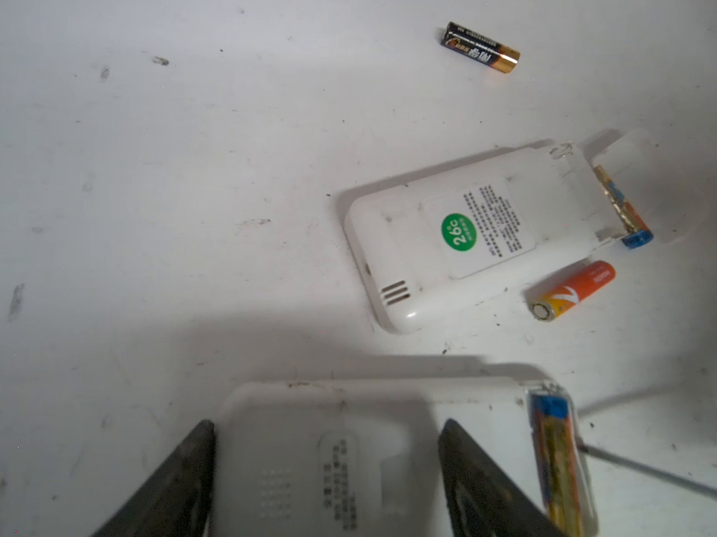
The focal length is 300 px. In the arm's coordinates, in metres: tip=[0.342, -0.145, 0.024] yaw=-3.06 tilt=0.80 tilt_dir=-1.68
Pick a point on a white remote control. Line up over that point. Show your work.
White remote control: at (294, 464)
Where the gripper would land: (324, 435)
Error right in the image ≈ -0.009 m
Error up in the image ≈ -0.006 m
Image right, in the arm's axes = (cos(yaw), sin(yaw)) = (cos(-3.06), sin(-3.06)) = (-0.997, -0.082)
Image up, in the arm's axes = (-sin(yaw), cos(yaw)) = (0.082, -0.997)
Move = error right × image right + error up × image up = -0.009 × (-0.997, -0.082) + (-0.006) × (0.082, -0.997) = (0.008, 0.007) m
Target = tip + move = (0.342, -0.145) + (0.008, 0.007) = (0.350, -0.138) m
Length of the move = √(0.008² + 0.007²) = 0.011 m
Already lined up (within 0.02 m)? 0.011 < 0.02, so yes
